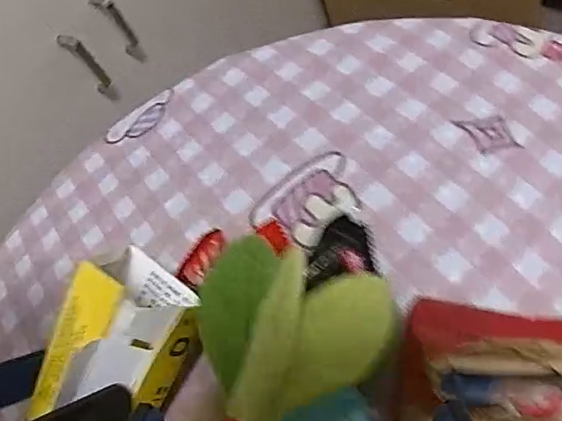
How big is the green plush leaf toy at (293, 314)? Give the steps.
Actual size: about 6.2 cm
Endpoints: (210, 360), (367, 274)
Size in pixels = sqrt((367 - 210)^2 + (360 - 274)^2) = 179 px
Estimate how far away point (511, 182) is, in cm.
21.6
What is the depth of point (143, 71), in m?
0.65
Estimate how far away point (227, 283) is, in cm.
16.5
